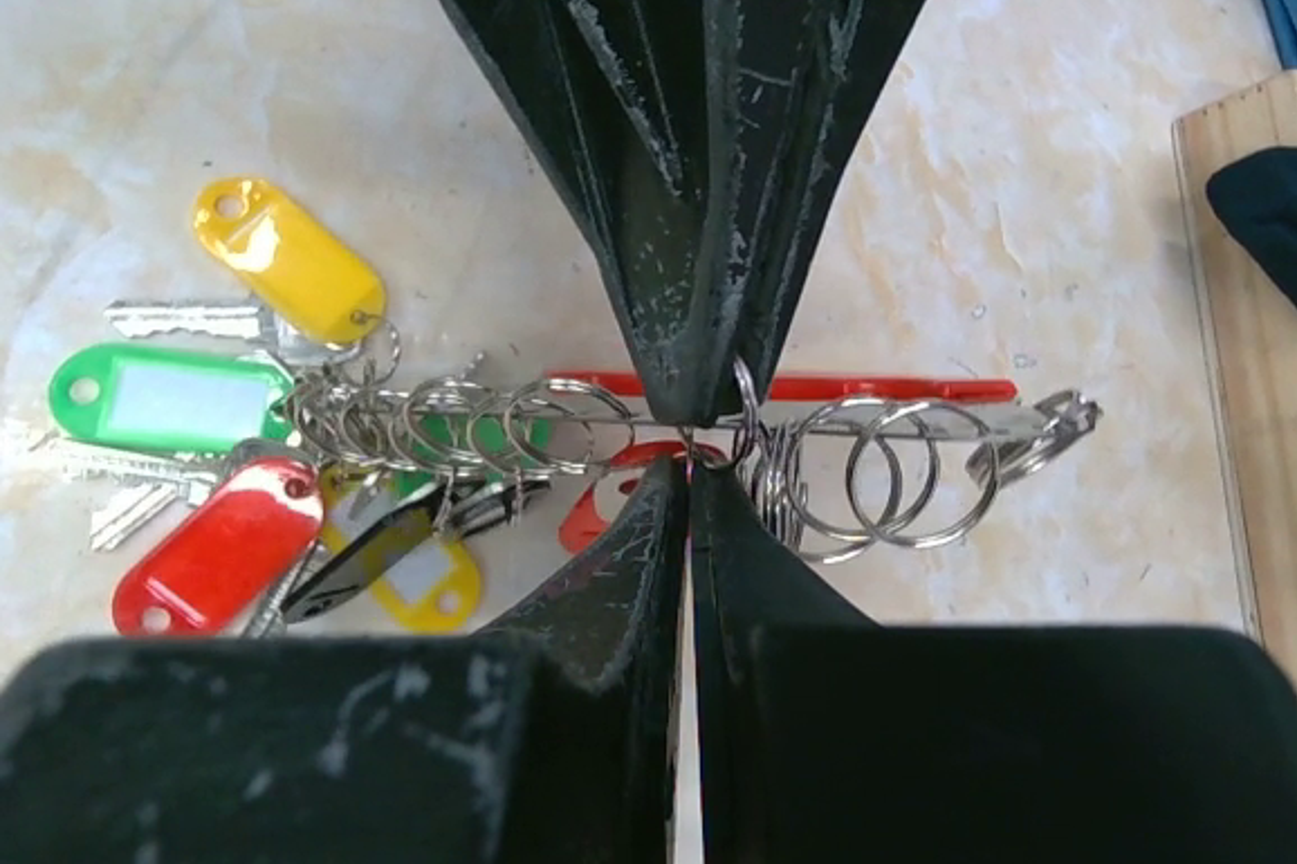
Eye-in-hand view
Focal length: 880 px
Q: Quick check: width of the green-tagged key located at (146,398), in centimetres?
A: ~2.2cm
Q: Give an estimate of the distance between the yellow tag located at (252,225) and the green-tagged key located at (146,398). Use centimetres.
A: ~4.5cm
Q: what length is the yellow tag located at (252,225)
Use centimetres.
A: ~4.9cm
Q: How much is the width of the yellow tag located at (252,225), in centimetres?
A: ~2.1cm
Q: How far is the yellow tag located at (252,225) from where the picture was taken, in centimetres?
A: ~20.5cm
